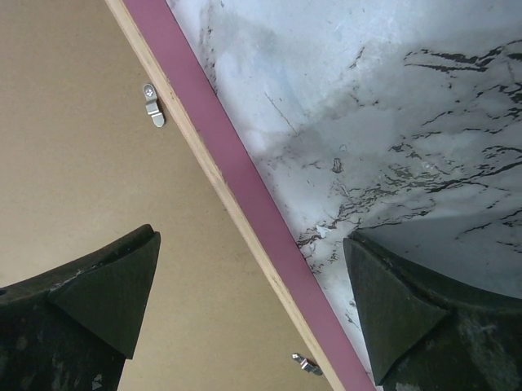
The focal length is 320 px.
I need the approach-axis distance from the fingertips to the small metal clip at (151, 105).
8.5 cm
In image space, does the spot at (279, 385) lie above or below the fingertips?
below
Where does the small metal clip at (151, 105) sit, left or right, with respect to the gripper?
left
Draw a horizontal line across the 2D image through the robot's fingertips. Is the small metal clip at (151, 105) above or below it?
above
